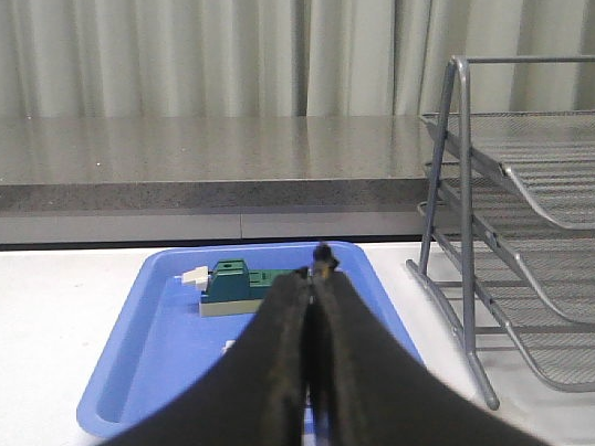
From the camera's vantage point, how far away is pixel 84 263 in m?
0.718

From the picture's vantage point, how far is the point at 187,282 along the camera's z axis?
1.875ft

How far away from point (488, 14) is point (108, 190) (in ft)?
3.295

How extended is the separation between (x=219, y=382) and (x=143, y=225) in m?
0.713

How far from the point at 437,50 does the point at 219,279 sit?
36.90 inches

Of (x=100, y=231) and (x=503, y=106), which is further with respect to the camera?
(x=503, y=106)

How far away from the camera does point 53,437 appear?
421 millimetres

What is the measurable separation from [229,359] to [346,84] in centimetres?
128.0

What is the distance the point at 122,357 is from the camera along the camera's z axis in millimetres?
474

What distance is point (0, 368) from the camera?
1.657 ft

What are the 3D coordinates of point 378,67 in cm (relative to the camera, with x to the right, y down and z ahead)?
(19.6, -37.4, 128.0)

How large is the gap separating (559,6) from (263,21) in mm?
708

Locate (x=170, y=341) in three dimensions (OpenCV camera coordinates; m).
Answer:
(-0.121, 0.113, 0.532)

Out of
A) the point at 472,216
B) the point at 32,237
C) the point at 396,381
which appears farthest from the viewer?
the point at 32,237

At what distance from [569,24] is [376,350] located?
1.421 metres

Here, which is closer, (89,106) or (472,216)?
(472,216)

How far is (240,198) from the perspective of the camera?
747 millimetres

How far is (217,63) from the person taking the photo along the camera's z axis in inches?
51.04

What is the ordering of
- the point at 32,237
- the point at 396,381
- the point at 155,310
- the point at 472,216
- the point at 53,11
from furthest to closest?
the point at 53,11, the point at 32,237, the point at 155,310, the point at 472,216, the point at 396,381

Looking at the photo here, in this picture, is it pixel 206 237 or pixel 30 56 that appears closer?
pixel 206 237

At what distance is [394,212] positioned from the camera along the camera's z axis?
30.06 inches

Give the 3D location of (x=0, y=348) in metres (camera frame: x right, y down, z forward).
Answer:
(-0.282, 0.118, 0.536)

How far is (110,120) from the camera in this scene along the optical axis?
126.6cm
